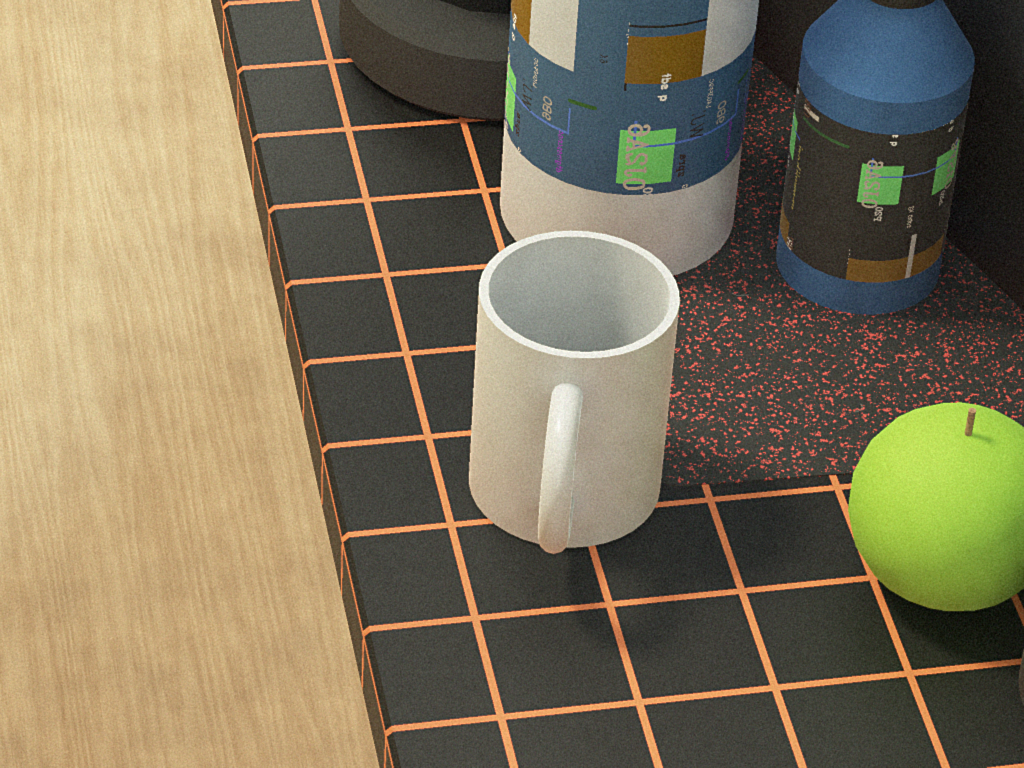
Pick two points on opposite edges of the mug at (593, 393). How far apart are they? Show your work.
Real size ≈ 6.4 cm
Edges: (474, 387), (669, 397)
Size in pixels = √((669 - 474)² + (397 - 387)²) = 195 px
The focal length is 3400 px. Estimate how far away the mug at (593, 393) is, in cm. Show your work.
Depth = focal length · real size / size in pixels = 3400 · 6.4 / 195 = 111.6 cm
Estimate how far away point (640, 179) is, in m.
1.214
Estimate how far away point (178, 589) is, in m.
2.347
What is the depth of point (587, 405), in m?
1.096
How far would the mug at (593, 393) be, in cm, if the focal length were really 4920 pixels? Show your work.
Depth = focal length · real size / size in pixels = 4920 · 6.4 / 195 = 161.5 cm
